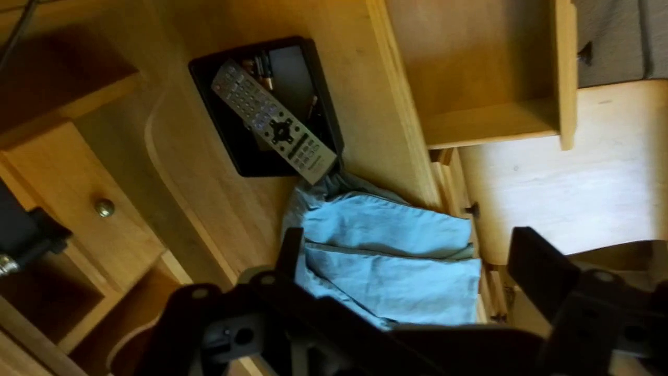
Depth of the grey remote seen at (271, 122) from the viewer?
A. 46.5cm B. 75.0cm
A
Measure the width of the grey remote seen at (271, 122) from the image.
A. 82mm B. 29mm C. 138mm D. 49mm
D
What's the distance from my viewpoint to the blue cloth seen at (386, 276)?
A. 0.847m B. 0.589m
B
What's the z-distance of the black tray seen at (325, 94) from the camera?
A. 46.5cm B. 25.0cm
A
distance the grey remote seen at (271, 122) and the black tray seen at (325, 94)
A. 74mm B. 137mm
A
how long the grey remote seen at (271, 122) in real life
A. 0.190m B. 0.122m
A
